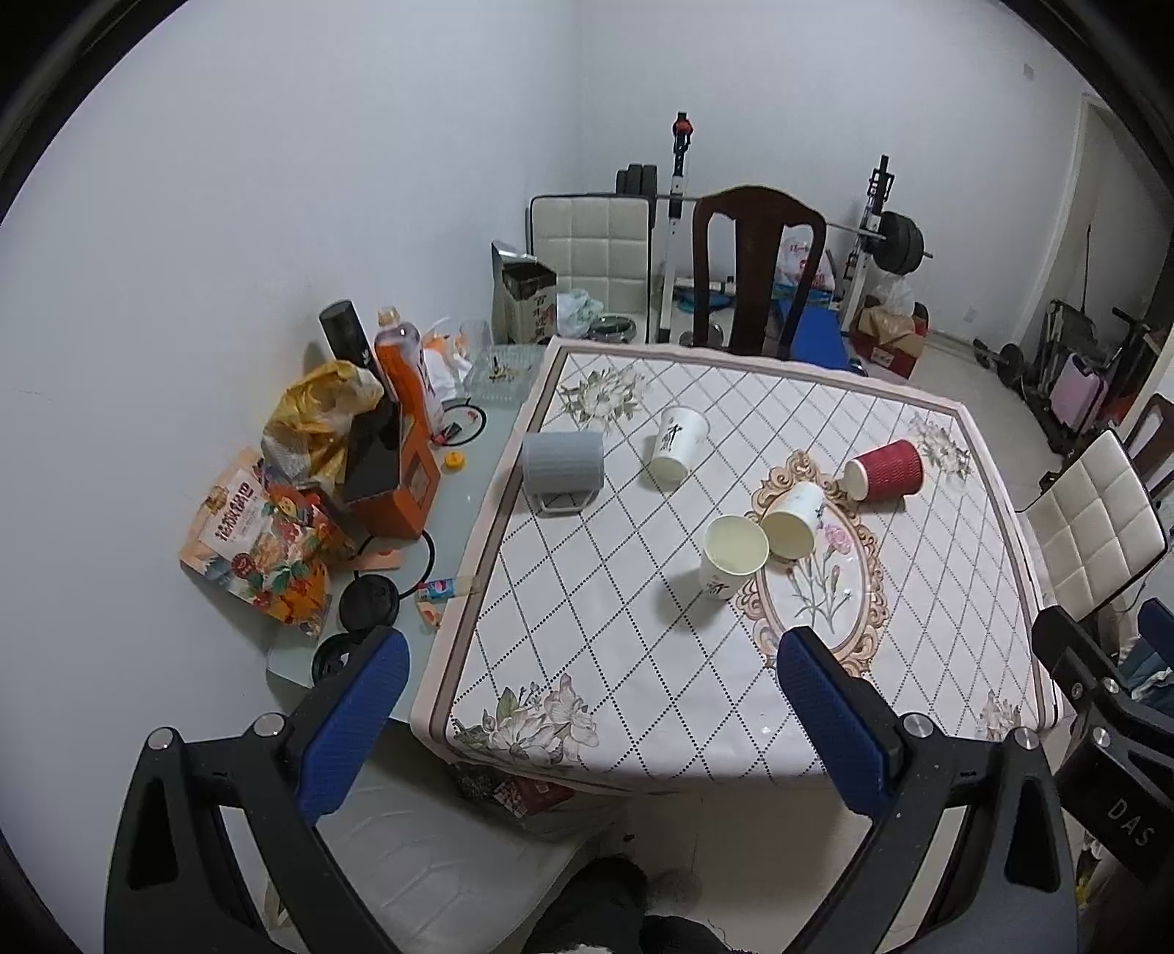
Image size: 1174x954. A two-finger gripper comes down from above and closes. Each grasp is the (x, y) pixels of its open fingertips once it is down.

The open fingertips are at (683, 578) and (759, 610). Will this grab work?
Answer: No

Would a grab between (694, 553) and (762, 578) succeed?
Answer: Yes

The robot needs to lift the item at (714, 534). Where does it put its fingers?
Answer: [[694, 542], [767, 574]]

